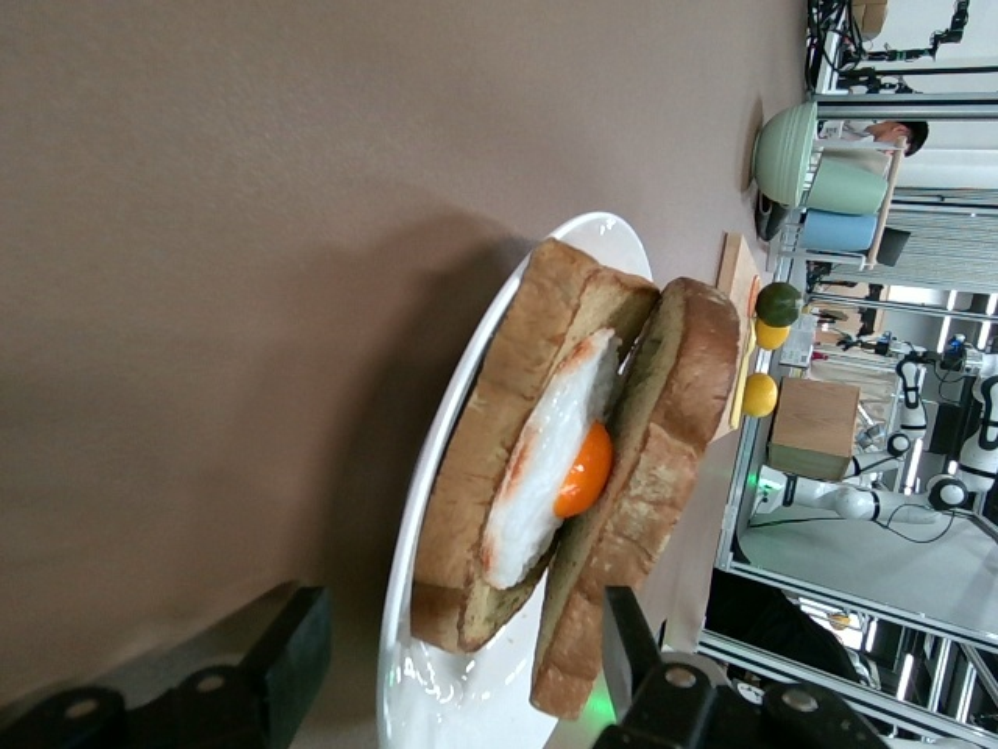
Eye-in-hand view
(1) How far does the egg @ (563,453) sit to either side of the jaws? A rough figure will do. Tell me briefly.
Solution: That's 28 millimetres right.
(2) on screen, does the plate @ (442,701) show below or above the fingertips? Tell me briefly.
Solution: In the shot, the plate @ (442,701) is below the fingertips.
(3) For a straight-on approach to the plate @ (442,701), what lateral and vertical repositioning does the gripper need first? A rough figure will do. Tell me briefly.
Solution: That's 11 millimetres left and 49 millimetres down.
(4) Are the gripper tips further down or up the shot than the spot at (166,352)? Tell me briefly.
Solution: In the shot, the gripper tips appear further down.
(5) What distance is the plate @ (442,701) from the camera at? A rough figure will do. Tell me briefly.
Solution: I'd say 203 millimetres.
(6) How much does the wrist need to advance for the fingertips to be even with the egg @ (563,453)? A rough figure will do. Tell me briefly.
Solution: Around 20 millimetres forward.
